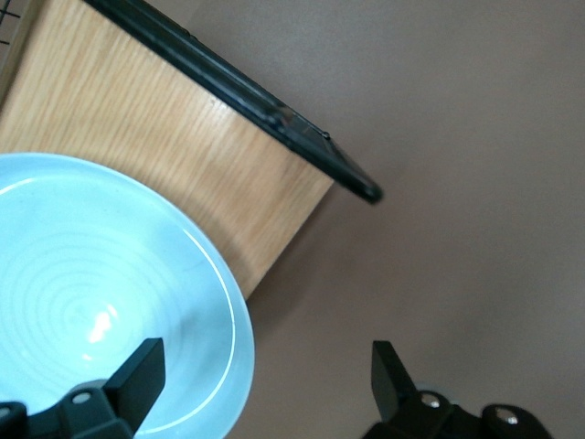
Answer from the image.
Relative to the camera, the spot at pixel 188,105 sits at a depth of 158 millimeters.
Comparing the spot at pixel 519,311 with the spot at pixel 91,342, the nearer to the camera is the spot at pixel 91,342.
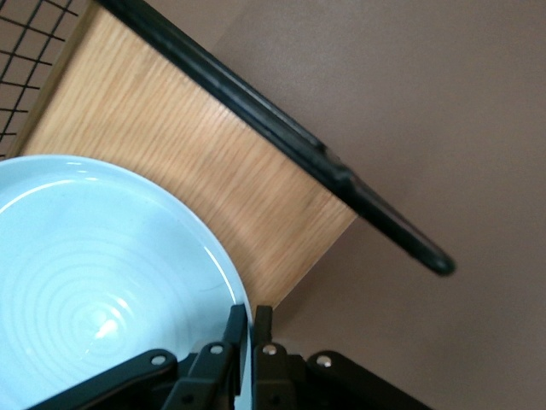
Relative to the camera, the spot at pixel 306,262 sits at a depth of 158 millimeters.
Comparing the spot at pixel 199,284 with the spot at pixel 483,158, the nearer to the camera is the spot at pixel 199,284.
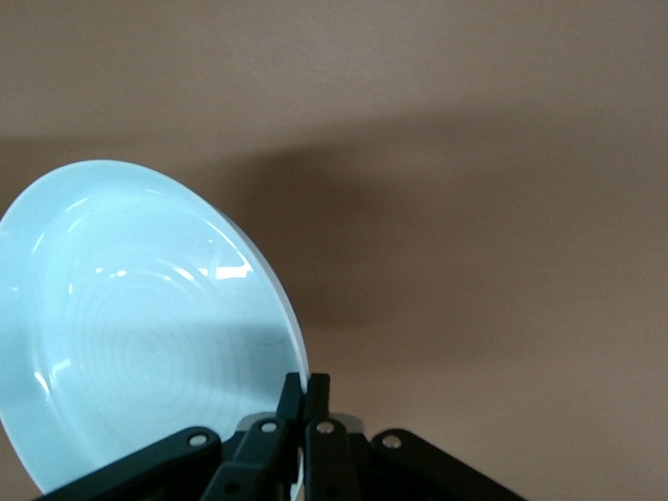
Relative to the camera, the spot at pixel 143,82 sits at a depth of 371 millimeters.
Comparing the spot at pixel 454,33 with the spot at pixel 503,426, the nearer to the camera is the spot at pixel 454,33.
